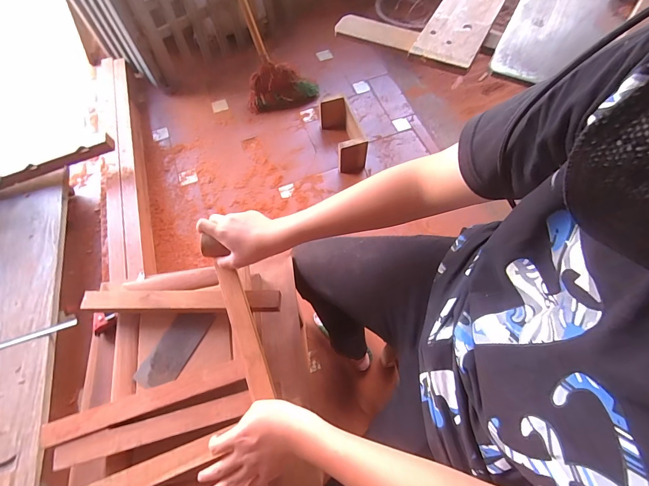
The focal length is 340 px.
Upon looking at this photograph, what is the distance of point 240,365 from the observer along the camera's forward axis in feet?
1.712

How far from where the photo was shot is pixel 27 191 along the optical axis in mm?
1298

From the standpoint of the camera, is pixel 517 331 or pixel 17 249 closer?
pixel 517 331

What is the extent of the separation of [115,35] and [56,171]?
795 millimetres

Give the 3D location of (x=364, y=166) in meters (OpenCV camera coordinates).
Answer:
(0.171, -0.325, 1.421)

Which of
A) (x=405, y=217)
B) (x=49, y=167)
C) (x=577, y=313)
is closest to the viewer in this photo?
(x=577, y=313)

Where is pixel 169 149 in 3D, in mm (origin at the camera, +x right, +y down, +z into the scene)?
(-711, -427, 1535)

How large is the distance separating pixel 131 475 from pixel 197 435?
101 mm

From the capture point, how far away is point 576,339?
25.1 cm

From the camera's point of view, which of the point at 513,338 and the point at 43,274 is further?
the point at 43,274

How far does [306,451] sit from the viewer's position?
1.318ft

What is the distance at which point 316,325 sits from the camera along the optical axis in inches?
44.04

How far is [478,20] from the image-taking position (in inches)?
22.94

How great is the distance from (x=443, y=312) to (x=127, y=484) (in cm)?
49.4

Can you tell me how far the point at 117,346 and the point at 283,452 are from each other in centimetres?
36.0

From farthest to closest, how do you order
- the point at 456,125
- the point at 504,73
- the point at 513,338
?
the point at 456,125 > the point at 504,73 > the point at 513,338

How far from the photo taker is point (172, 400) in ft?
1.671

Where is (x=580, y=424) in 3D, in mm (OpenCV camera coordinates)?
(184, 131, 241)

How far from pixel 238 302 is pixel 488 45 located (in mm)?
599

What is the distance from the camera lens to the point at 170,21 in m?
1.506

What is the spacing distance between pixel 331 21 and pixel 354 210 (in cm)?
225.6

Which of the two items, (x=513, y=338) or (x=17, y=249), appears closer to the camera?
(x=513, y=338)

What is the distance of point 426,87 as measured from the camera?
1641 millimetres
